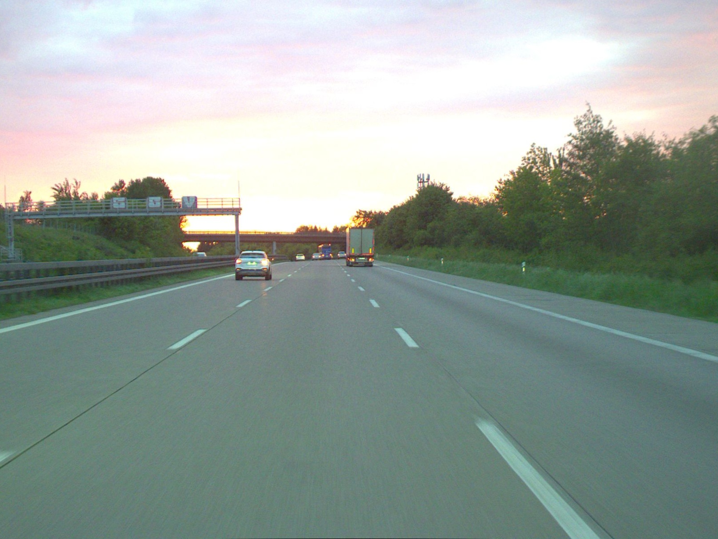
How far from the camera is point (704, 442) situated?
12360 mm

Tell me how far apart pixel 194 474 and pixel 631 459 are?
3278 millimetres

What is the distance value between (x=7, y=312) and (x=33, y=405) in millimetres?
19274

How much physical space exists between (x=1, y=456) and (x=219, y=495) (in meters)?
2.46

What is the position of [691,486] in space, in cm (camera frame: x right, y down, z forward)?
(216, 140, 1000)

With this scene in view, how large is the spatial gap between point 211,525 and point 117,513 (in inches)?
28.3

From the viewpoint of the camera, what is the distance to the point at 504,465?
10943 millimetres

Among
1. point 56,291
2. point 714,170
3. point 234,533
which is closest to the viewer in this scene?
point 234,533

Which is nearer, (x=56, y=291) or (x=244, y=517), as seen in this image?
(x=244, y=517)

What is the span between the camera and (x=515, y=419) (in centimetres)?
1404

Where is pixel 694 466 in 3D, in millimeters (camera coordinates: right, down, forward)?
(2390, 1392, 10968)

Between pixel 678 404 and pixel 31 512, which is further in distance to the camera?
pixel 678 404

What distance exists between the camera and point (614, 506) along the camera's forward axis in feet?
30.4

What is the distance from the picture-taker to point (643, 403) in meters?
15.5

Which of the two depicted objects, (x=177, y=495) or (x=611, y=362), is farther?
(x=611, y=362)

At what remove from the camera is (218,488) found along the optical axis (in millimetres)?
9858

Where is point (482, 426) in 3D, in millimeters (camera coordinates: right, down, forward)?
(1076, 1355, 13403)

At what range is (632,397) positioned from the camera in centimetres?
1616

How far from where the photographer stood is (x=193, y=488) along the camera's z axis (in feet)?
32.2

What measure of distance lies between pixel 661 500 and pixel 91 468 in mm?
3951

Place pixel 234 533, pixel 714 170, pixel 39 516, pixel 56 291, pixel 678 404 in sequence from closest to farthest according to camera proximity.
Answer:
pixel 234 533 < pixel 39 516 < pixel 678 404 < pixel 56 291 < pixel 714 170

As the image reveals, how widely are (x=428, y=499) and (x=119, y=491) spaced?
6.47 ft

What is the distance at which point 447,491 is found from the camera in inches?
381
